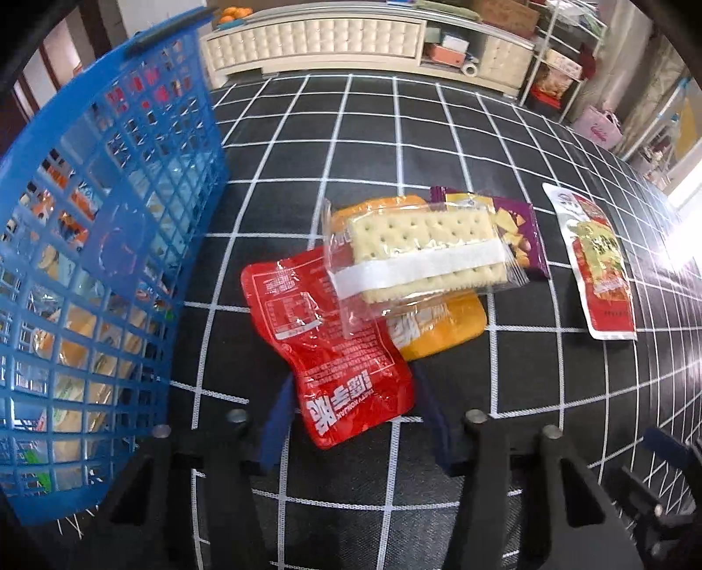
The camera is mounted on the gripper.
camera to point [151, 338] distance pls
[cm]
Roughly 10.4 cm
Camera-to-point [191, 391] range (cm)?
Roughly 12.2 cm
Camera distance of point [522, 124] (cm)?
Roughly 22.3 cm
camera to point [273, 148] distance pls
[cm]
Roughly 19.1 cm
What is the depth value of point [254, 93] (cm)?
Roughly 23.6 cm
